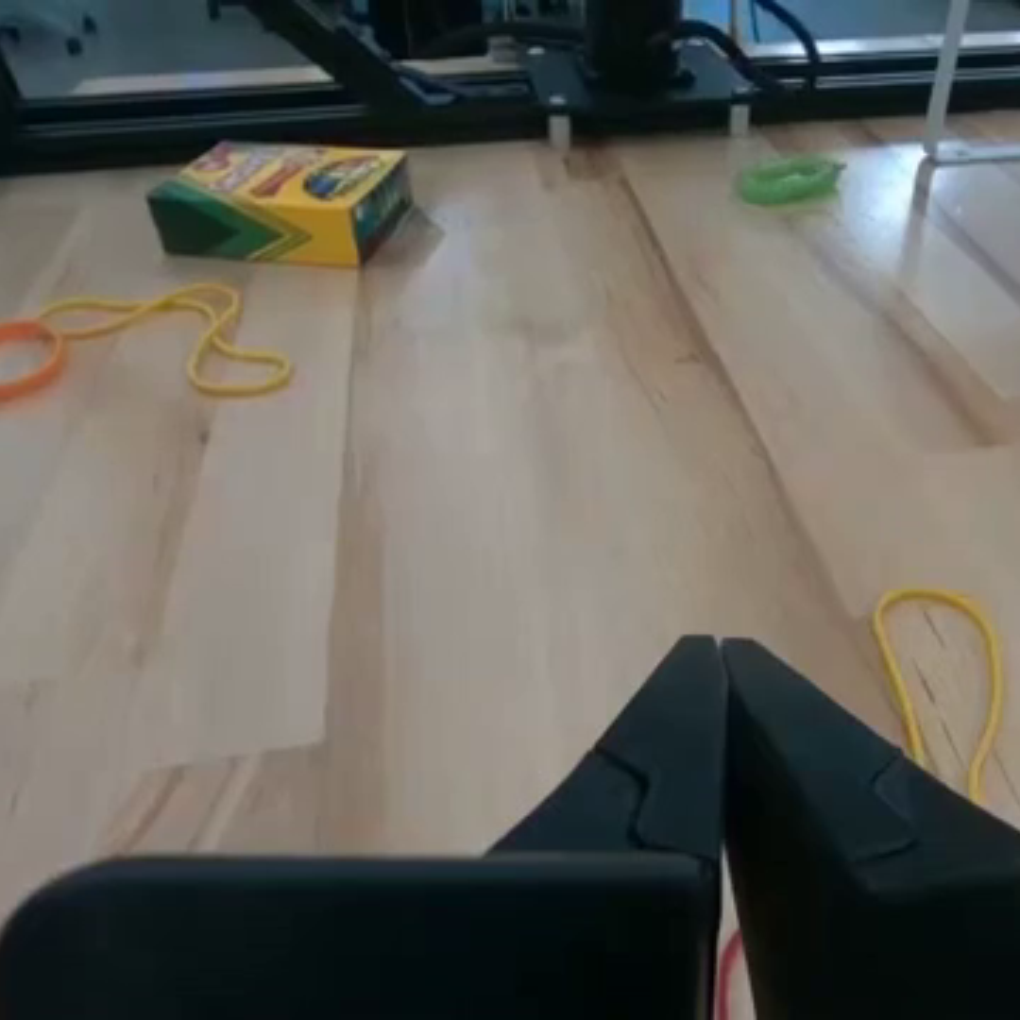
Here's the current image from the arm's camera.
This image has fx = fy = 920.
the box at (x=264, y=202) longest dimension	11.2 centimetres
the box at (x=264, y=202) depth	40.0 centimetres
